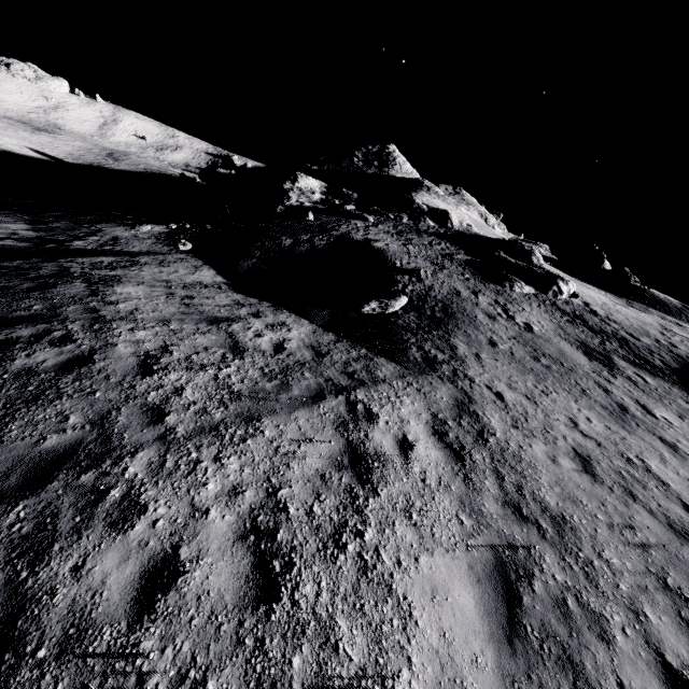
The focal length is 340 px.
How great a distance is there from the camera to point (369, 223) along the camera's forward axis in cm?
2773

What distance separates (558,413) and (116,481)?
9665mm

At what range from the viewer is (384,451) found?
19.6ft

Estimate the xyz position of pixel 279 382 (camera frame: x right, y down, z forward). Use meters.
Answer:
(-1.33, 0.78, 7.04)

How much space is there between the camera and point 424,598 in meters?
4.04

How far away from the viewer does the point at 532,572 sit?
15.5 feet

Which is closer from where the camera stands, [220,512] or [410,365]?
[220,512]

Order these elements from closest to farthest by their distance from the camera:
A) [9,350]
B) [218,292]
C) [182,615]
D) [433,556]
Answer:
1. [182,615]
2. [433,556]
3. [9,350]
4. [218,292]

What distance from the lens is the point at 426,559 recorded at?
4.48 m

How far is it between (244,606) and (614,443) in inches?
357

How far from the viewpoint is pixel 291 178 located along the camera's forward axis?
31078mm

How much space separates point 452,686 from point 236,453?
11.5 feet

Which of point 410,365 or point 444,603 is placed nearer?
point 444,603

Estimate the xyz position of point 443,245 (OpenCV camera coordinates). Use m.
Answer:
(7.54, -7.54, 26.38)

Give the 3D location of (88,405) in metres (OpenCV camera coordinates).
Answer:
(-3.73, 0.89, 5.02)

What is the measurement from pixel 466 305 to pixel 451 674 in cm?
1438

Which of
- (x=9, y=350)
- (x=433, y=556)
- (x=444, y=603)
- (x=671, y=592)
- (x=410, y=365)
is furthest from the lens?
(x=410, y=365)

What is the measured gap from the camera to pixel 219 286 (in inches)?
528

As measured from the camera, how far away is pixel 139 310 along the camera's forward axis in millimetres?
8391

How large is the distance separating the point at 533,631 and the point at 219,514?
3.96 metres

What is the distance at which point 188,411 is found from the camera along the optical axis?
540 cm

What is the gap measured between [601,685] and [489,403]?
17.5ft
